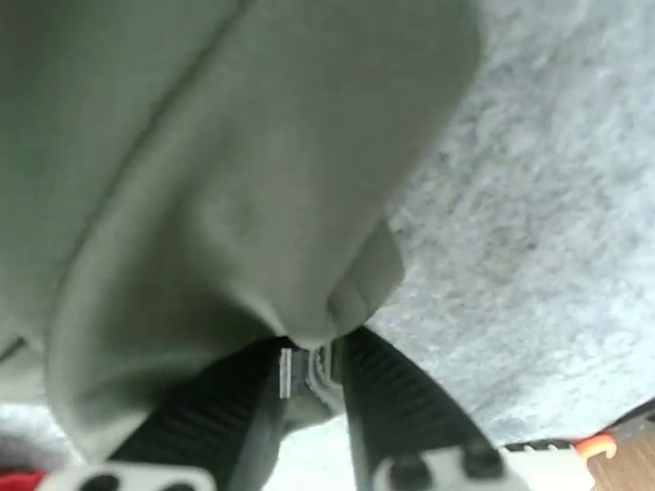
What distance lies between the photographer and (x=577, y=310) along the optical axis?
154 mm

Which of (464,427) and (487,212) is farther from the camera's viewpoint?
(487,212)

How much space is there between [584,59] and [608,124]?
0.064ft

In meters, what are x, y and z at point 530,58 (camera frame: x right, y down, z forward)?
(0.040, -0.036, 0.090)

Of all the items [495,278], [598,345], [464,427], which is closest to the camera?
[464,427]

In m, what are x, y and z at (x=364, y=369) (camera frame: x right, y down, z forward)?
(0.009, 0.028, 0.107)

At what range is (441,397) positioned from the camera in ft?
0.31

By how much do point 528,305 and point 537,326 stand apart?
14mm

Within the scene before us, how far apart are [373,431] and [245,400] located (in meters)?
0.03

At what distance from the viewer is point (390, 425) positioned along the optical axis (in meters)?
0.09

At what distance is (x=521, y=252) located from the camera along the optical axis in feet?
0.42

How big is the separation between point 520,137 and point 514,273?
0.05m

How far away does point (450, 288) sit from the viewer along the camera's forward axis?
13.4 cm

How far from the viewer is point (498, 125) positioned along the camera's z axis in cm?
9.9

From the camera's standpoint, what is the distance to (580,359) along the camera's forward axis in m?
0.18

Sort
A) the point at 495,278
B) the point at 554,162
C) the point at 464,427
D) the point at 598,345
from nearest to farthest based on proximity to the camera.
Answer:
the point at 464,427 < the point at 554,162 < the point at 495,278 < the point at 598,345

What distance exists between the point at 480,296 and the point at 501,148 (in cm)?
5.1

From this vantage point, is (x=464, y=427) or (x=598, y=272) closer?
(x=464, y=427)

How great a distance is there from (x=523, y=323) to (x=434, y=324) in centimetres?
3.3

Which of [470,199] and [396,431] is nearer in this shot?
[396,431]

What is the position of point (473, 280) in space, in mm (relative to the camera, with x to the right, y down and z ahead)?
(43, 10, 133)

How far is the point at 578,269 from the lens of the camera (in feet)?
0.46

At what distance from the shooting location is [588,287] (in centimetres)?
14.6
